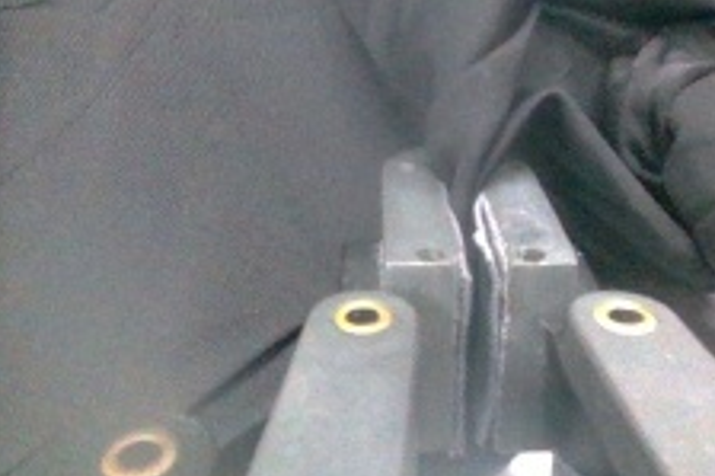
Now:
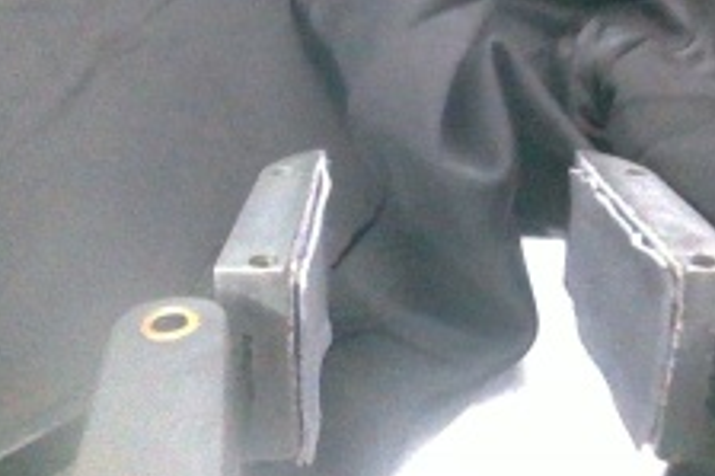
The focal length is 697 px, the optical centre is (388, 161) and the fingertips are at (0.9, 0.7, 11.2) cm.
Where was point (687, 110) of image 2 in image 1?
out of view
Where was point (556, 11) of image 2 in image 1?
[611, 27]
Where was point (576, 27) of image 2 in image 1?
[633, 47]
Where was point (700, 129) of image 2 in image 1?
out of view
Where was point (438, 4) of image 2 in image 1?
[495, 17]
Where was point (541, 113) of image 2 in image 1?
[585, 147]
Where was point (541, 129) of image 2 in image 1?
[584, 165]
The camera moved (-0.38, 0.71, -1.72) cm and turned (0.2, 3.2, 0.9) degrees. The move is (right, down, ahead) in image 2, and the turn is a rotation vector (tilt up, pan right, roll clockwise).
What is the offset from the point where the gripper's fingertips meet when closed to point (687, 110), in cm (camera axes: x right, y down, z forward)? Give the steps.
Same point in image 1: out of view, so can't triangulate
Depth ~ 11.0 cm
Right of the camera = (x - centre x) * depth / focal length = (687 - 388) * 11.0 / 697 = 4.7 cm
Down from the camera = (y - centre y) * depth / focal length = (110 - 161) * 11.0 / 697 = -0.8 cm
Offset = (right, down, depth) - fingertips = (4.7, -0.8, 11.0) - (0.9, 0.7, 11.2) = (3.8, -1.5, -0.2) cm
Between the fingers? maybe
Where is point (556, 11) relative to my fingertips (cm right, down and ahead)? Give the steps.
Same point in image 1: (611, 27)
Lens distortion: small
With the camera's turn undone = (611, 27) rotated by (-0.2, -3.2, -0.9) degrees = (567, 29)
Disparity in y = 29 - 11 = 18 px
Pixels from centre = 29 - 161 = -132 px
Depth = (focal length * move down - pixels from centre * move ahead) / disparity = (697 * 0.71 - (-132) * (-1.72)) / 18 = (494.87 - 227.04) / 18 = 267.83 / 18 = 14.9 cm
Right of the camera = (x - centre x) * depth / focal length = (556 - 388) * 14.9 / 697 = 3.6 cm
Down from the camera = (y - centre y) * depth / focal length = (11 - 161) * 14.9 / 697 = -3.2 cm
Offset = (right, down, depth) - fingertips = (3.6, -3.2, 14.9) - (0.9, 0.7, 11.2) = (2.7, -3.9, 3.7) cm
Between the fingers? no
